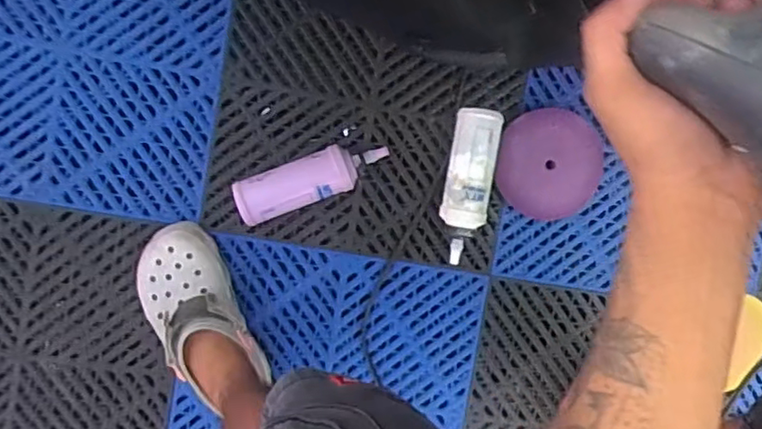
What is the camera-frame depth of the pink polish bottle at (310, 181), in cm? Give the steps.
Opposite edges: (236, 207), (389, 150)
Actual span across the view: about 21.2 cm
Span in pixels = sqrt((389 - 236)^2 + (207 - 150)^2) = 163 px
Focal length: about 630 px
Depth = focal length * actual span / span in pixels = 630 * 21.2 / 163 = 81.9 cm
